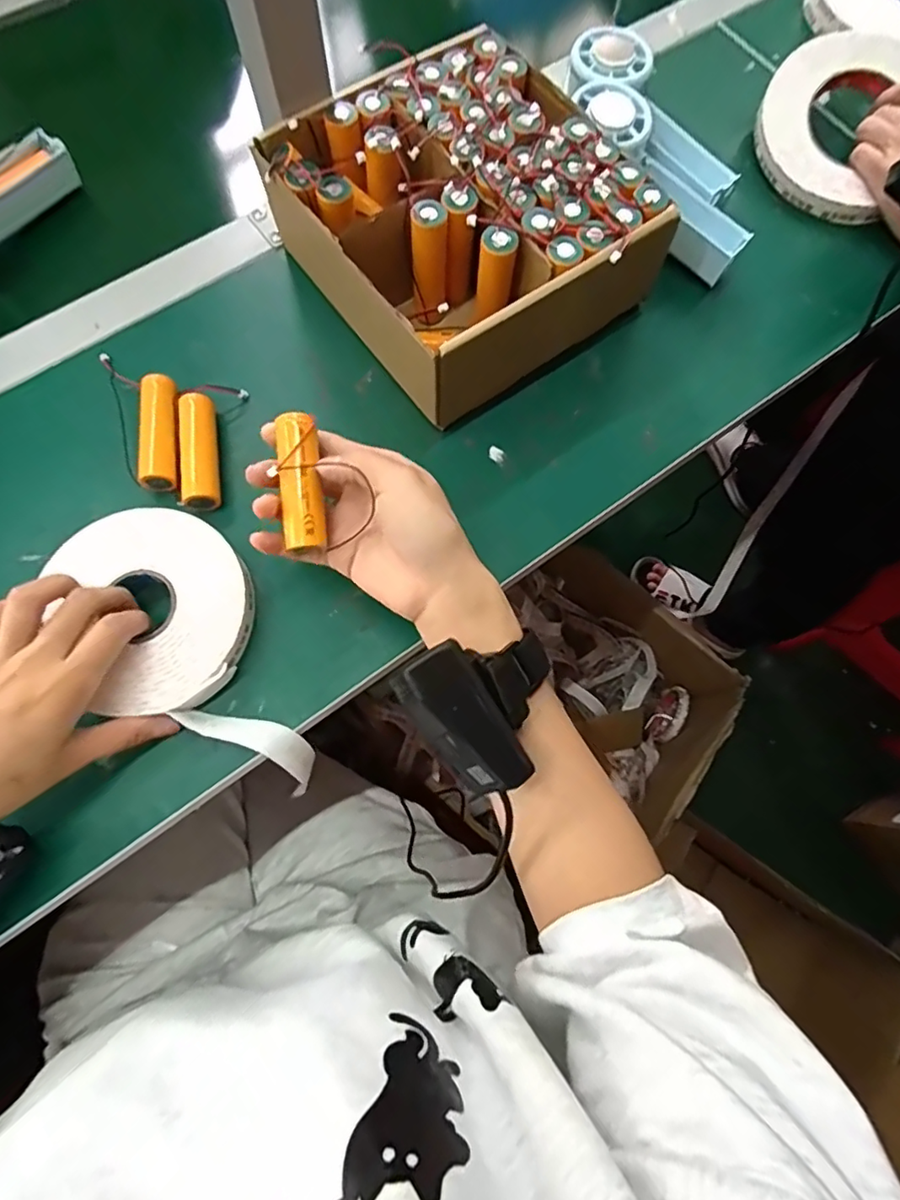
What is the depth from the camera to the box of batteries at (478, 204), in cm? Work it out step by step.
Edge pixels: (360, 80), (575, 348)
Physical size parallel to the image plane ≈ 22.8 cm
Apparent size = √((575 − 360)² + (348 − 80)²) = 344 px
Focal length ≈ 560 px
Distance from the camera = focal length × physical size / apparent size = 560 × 22.8 / 344 = 37.1 cm
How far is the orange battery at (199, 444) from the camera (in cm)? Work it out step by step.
Edge pixels: (199, 392), (200, 511)
Physical size parallel to the image plane ≈ 7.5 cm
Apparent size = √((200 − 199)² + (511 − 392)²) = 119 px
Distance from the camera = focal length × physical size / apparent size = 560 × 7.5 / 119 = 35.3 cm
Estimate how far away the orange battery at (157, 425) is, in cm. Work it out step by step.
Edge pixels: (157, 373), (157, 492)
Physical size parallel to the image plane ≈ 7.4 cm
Apparent size = 492 − 373 = 119 px
Distance from the camera = focal length × physical size / apparent size = 560 × 7.4 / 119 = 34.8 cm
